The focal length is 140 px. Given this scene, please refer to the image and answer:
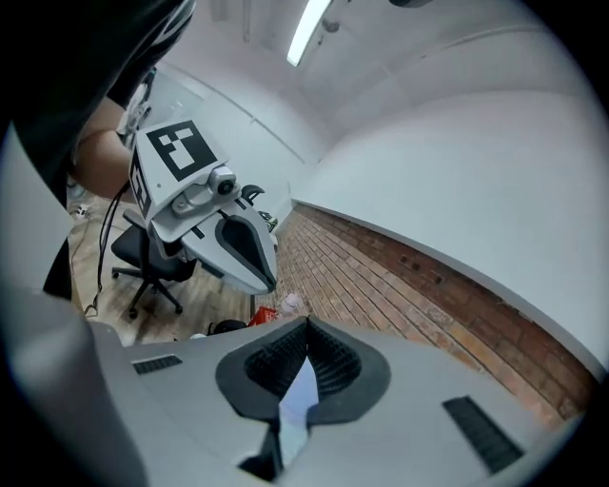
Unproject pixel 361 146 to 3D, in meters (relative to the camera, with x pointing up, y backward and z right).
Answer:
(1.234, -1.493, 0.636)

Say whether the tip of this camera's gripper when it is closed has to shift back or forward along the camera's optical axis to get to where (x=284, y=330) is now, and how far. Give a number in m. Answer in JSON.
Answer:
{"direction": "back", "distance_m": 0.020}

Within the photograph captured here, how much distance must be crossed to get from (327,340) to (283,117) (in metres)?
3.157

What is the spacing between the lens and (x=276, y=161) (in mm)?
2344

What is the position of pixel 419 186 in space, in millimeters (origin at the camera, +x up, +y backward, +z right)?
(309, -600, 561)

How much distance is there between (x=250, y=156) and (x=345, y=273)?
2476 millimetres

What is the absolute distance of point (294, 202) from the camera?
8.453 ft

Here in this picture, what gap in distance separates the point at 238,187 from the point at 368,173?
1.169 m

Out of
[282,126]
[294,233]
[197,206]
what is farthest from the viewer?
[282,126]

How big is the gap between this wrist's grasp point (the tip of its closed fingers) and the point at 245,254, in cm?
10.4

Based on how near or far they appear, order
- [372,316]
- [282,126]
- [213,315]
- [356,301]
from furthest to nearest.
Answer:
[282,126] → [213,315] → [356,301] → [372,316]

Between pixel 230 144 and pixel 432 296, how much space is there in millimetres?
3027

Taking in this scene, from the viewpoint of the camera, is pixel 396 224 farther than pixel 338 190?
No

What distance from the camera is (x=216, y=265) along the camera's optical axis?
0.399ft

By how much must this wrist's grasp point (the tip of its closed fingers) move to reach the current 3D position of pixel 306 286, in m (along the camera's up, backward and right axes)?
(-0.247, -0.979, -0.006)

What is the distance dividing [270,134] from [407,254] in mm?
2772

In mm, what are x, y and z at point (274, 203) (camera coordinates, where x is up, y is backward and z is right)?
(819, -2563, -626)

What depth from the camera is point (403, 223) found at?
58.1cm

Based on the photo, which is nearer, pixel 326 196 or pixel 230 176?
pixel 230 176

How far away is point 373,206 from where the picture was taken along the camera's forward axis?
0.795m

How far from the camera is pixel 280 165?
2.388 meters

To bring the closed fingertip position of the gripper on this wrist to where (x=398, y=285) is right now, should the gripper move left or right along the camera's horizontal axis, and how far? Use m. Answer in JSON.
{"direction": "right", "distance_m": 0.417}

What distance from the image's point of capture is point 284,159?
7.798ft

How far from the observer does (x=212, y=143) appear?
116mm

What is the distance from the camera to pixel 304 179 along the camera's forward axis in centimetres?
261.7

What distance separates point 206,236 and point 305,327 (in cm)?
12.1

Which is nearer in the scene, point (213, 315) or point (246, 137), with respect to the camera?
point (213, 315)
